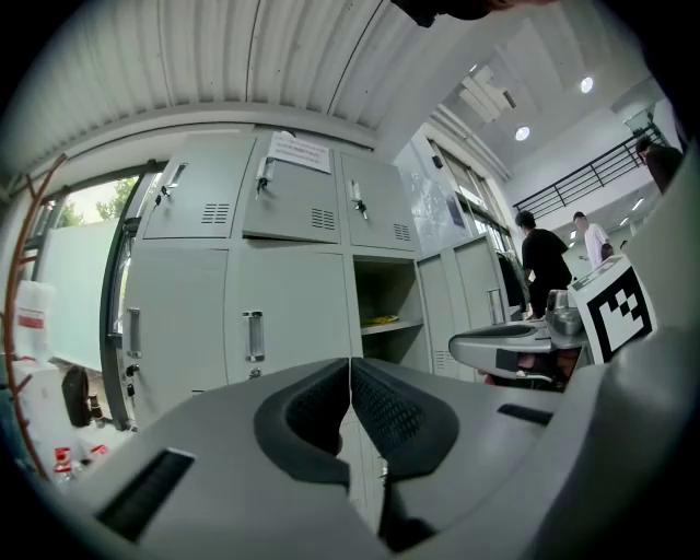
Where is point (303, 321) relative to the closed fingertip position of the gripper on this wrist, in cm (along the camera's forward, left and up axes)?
(26.4, 11.8, -4.6)

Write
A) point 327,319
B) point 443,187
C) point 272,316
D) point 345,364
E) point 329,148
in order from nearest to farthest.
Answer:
point 345,364 → point 272,316 → point 327,319 → point 329,148 → point 443,187

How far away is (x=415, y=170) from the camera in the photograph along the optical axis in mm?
1641

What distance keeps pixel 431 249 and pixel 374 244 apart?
1.261 ft

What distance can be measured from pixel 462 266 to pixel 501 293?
13.7cm

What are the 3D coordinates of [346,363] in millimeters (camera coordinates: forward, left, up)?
(101, 3, -56)

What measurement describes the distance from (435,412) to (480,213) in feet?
13.31

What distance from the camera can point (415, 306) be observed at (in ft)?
2.07

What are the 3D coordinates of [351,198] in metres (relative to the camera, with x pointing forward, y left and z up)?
(0.525, -0.004, 0.270)

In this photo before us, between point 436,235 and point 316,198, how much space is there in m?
0.64

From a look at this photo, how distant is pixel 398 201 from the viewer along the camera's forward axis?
618 millimetres

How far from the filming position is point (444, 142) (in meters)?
2.97

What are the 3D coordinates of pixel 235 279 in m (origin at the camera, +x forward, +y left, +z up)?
(0.336, 0.262, -0.002)

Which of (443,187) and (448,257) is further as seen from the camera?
(443,187)

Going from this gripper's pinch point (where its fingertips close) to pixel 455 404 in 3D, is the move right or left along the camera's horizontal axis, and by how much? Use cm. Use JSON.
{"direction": "right", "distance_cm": 3.5}

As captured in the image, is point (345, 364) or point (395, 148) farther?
point (395, 148)

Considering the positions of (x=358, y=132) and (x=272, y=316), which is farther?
(x=358, y=132)

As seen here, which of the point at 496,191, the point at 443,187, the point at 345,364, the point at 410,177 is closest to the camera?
the point at 345,364

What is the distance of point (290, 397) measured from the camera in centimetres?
6.0

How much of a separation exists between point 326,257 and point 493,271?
45.1 centimetres

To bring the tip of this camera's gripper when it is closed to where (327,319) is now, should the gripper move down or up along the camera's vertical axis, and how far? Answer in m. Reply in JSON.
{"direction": "down", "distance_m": 0.048}

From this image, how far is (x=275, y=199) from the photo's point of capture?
392 millimetres

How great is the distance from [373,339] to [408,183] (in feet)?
2.86

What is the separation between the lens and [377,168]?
0.63 m

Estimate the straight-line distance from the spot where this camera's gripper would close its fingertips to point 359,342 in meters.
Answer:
0.32

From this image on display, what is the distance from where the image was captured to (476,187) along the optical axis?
3498 mm

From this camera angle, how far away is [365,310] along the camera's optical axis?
0.87 meters
